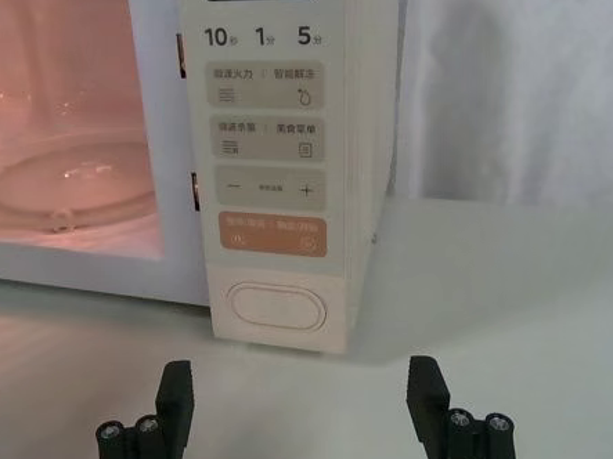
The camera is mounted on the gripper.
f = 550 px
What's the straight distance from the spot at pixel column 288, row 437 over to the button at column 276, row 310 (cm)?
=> 6.7 cm
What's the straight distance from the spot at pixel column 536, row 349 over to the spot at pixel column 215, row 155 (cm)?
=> 22.7 cm
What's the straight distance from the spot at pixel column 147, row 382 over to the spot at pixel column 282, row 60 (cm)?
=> 19.9 cm
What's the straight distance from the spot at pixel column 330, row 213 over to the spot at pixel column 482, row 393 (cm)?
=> 13.4 cm
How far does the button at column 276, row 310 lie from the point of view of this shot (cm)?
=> 31.3 cm
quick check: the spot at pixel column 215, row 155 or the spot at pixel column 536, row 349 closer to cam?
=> The spot at pixel column 215, row 155
